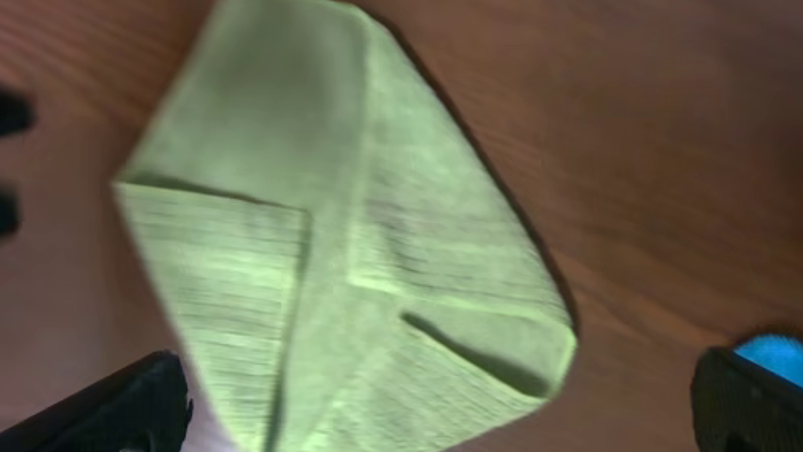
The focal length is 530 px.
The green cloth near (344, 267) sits 23.5 centimetres from the gripper's fingertips.
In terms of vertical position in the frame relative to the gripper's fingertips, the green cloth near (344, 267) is further up.
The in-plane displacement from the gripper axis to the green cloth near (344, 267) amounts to 5.5 centimetres to the left and 10.1 centimetres down.
